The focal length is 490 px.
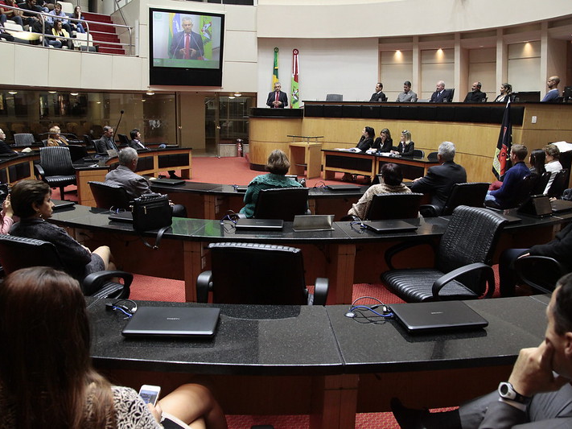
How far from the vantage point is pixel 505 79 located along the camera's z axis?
1267cm

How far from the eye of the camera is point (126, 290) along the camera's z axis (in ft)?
9.98

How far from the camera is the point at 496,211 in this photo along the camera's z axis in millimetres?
4318

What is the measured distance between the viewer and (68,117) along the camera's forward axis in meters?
13.6

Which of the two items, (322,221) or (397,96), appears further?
(397,96)

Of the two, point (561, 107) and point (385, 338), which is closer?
point (385, 338)

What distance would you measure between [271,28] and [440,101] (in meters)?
6.12

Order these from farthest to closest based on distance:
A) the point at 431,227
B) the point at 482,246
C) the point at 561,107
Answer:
the point at 561,107, the point at 431,227, the point at 482,246

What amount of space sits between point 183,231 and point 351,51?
1270 centimetres

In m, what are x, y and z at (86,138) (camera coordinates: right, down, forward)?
(-4.42, -1.68, 10.93)

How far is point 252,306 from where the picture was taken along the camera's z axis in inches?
87.2

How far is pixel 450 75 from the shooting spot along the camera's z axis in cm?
1391

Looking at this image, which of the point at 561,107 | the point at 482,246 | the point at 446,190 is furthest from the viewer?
the point at 561,107

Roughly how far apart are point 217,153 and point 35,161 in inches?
329

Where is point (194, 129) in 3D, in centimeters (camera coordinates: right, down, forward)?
(-304, -280, 1630)

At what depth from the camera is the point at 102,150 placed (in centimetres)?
950

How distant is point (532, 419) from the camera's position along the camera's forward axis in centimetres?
158

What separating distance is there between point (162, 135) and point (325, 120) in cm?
617

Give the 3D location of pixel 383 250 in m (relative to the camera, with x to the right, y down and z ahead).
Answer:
(0.81, 0.30, 4.05)

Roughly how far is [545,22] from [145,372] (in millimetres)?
12479

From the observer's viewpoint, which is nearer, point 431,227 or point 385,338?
point 385,338

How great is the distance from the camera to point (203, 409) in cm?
176

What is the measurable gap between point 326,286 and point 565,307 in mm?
1372
